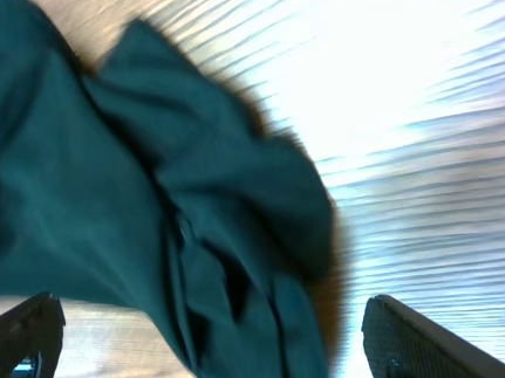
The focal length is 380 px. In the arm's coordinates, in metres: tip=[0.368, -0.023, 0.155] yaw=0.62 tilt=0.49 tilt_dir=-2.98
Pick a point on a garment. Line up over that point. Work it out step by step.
Garment: at (42, 177)
Going straight down, the gripper lands at: (327, 180)
Gap right in the picture ~ -0.210 m
Gap up in the picture ~ -0.012 m
Picture right, in the arm's axes = (cos(yaw), sin(yaw)) = (cos(0.62), sin(0.62)) = (0.814, 0.581)
Picture up, in the arm's axes = (-sin(yaw), cos(yaw)) = (-0.581, 0.814)
Move = gap right * picture right + gap up * picture up = -0.210 * (0.814, 0.581) + (-0.012) * (-0.581, 0.814) = (-0.164, -0.132) m
Target = tip + move = (0.368, -0.023) + (-0.164, -0.132) = (0.204, -0.155) m
Distance to move = sqrt((-0.164)**2 + (-0.132)**2) = 0.211 m
Lined up already (within 0.02 m)? 0.211 >= 0.02, so no
